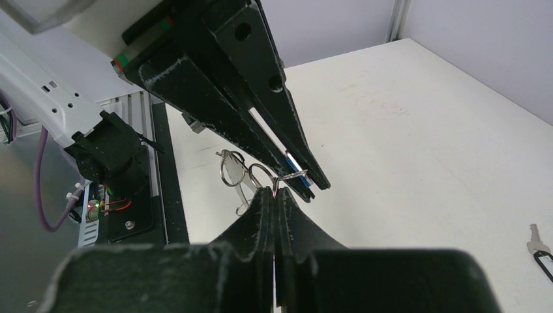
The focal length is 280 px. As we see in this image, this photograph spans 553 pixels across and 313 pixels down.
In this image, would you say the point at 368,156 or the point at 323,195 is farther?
the point at 368,156

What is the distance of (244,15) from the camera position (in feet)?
0.370

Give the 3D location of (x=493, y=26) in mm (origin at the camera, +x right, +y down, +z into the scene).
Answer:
(454, -278, 585)

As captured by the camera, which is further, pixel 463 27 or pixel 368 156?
pixel 463 27

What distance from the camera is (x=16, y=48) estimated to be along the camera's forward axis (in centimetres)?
33.9

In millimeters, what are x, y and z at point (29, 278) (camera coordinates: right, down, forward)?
(-359, 173, 405)

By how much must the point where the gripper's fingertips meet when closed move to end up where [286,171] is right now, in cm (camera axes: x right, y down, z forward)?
(0.7, -1.0, 1.7)

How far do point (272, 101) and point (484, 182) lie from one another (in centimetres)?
47.4

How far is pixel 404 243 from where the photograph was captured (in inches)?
15.88

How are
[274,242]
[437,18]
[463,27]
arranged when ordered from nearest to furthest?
[274,242], [463,27], [437,18]

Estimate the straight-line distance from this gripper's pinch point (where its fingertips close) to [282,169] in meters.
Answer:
0.020

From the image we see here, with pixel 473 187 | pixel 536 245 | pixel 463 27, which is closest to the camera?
pixel 536 245

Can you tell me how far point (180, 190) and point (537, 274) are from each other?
0.531m

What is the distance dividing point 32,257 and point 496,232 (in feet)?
2.275

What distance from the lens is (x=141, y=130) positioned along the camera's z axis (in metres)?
0.604

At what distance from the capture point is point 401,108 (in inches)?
23.66

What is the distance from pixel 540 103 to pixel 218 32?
0.696 metres

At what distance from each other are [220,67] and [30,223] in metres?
0.534

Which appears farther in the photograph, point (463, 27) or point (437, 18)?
point (437, 18)

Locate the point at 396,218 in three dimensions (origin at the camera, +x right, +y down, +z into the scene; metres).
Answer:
(0.184, 0.092, 0.430)

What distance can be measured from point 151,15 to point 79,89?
707 millimetres

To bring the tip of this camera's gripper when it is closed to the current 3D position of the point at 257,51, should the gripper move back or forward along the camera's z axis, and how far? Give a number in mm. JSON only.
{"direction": "back", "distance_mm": 23}

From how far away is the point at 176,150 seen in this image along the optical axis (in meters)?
0.557

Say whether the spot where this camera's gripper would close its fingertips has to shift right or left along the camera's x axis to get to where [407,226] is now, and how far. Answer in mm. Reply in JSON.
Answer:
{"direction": "right", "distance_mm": 198}

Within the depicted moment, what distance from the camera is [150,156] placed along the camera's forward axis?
1.814 ft

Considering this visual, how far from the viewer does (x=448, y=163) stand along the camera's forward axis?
49.5cm

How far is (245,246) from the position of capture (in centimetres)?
7.4
